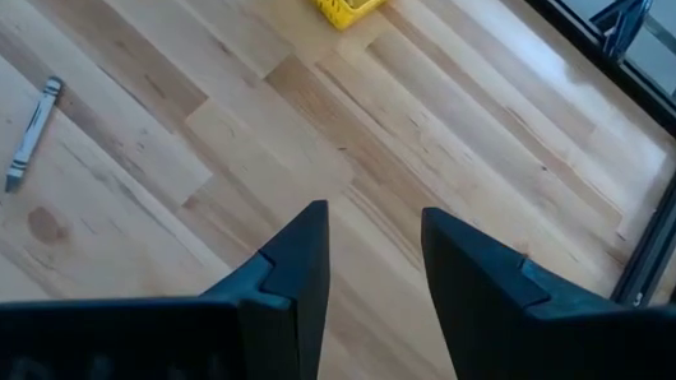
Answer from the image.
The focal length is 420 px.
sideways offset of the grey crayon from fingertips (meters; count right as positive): -0.252
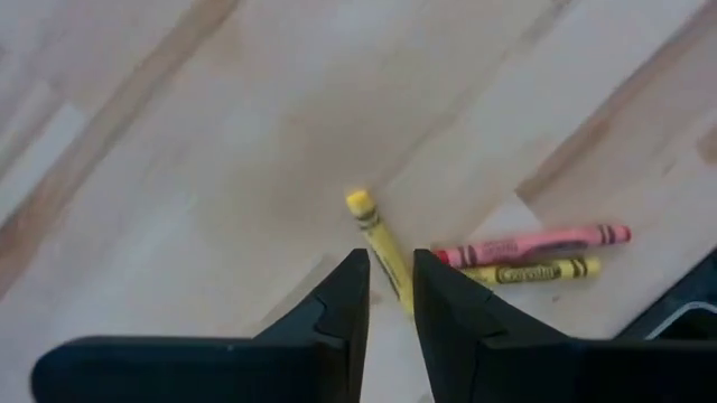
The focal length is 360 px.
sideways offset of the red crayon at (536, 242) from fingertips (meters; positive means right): 0.063
